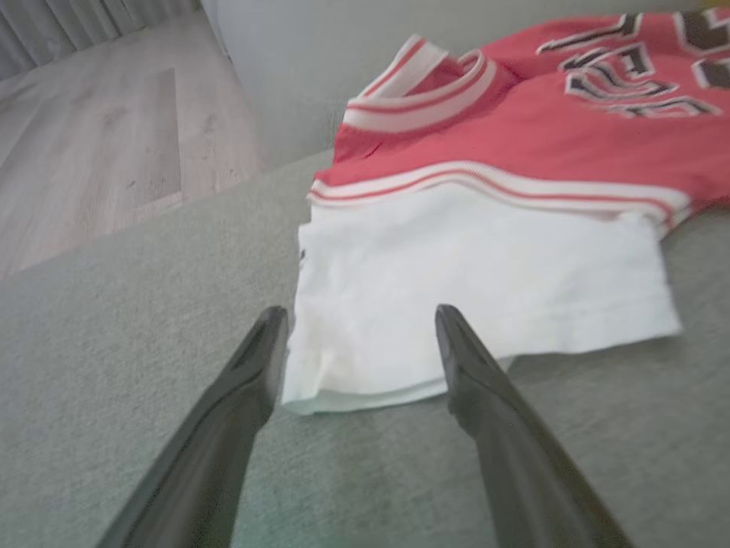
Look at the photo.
[INFO] distance the spot at (412, 90) to the spot at (432, 217) (inches): 4
[INFO] the spot at (412, 90) depth estimate (inches): 9
[INFO] depth of the spot at (39, 457) (inches): 5
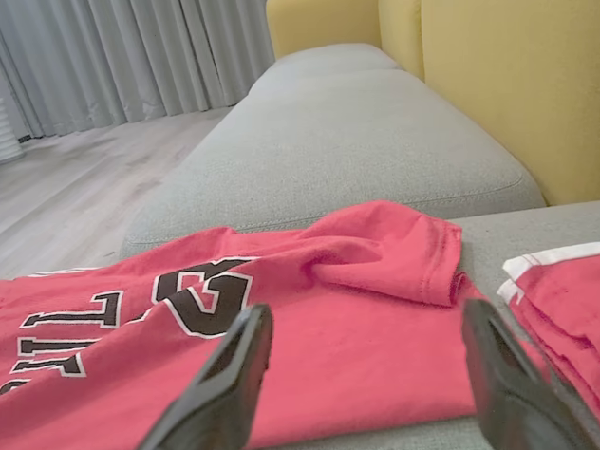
[INFO] distance the spot at (67, 159) to the spot at (355, 40) (inches): 68
[INFO] the spot at (67, 159) depth estimate (inches): 113
[INFO] depth of the spot at (2, 39) (inches): 139
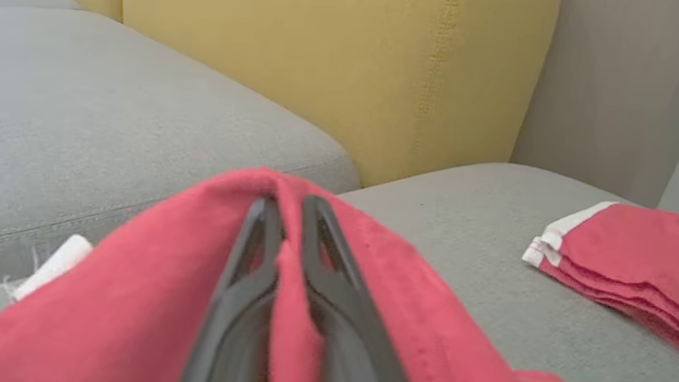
[INFO] distance the spot at (546, 296) to the spot at (196, 47) (inches): 37
[INFO] the spot at (546, 296) depth estimate (inches): 14
[INFO] depth of the spot at (619, 305) (inches): 14
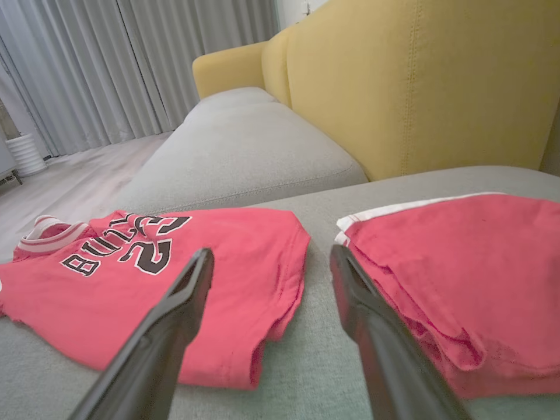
[INFO] distance the spot at (234, 166) to the spot at (118, 91) (inches): 130
[INFO] the spot at (473, 135) depth estimate (inches): 20
[INFO] depth of the spot at (161, 42) (inches): 121
